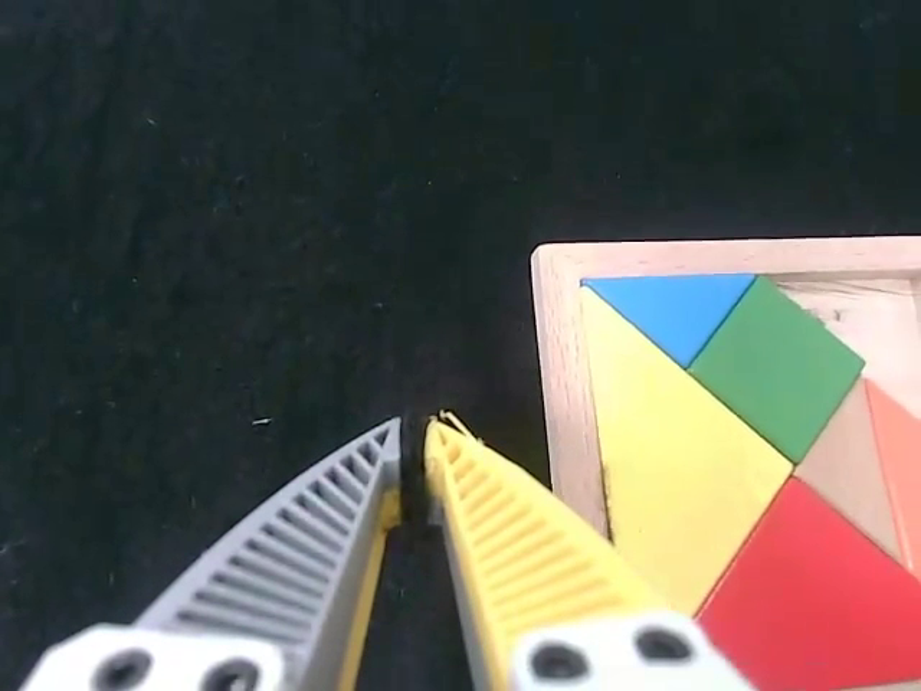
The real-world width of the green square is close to 3.7 cm.
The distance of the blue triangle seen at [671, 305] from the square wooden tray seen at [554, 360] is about 3.7 cm.
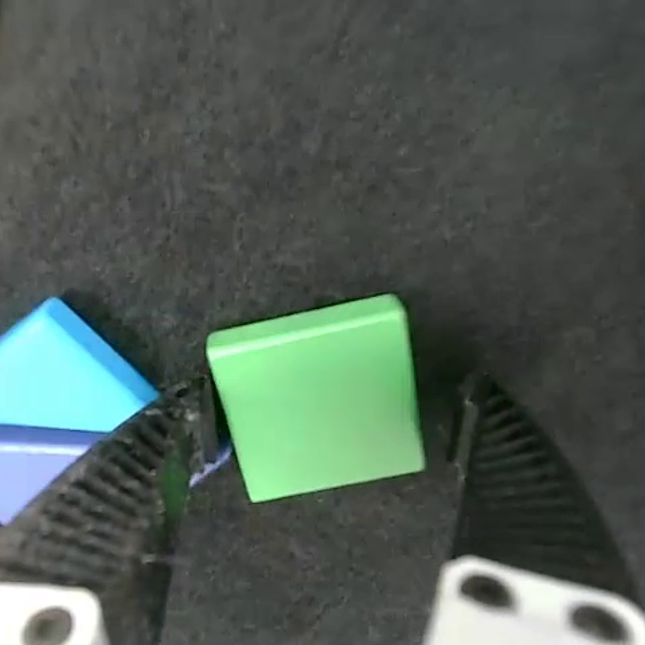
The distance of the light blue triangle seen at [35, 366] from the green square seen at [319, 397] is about 5.1 cm.
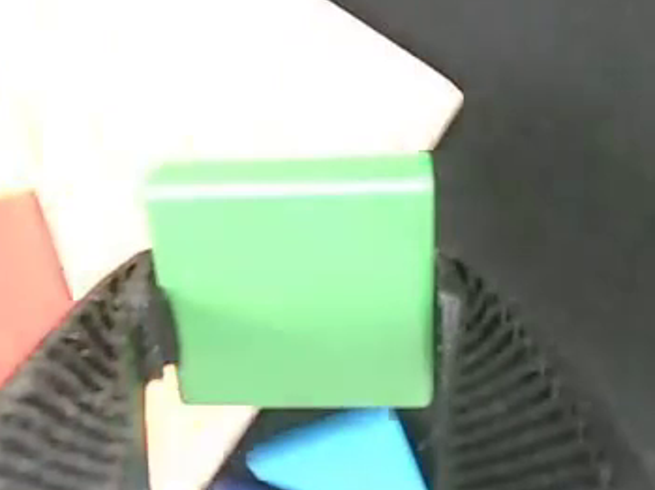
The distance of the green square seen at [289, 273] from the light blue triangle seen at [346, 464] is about 8.6 cm.
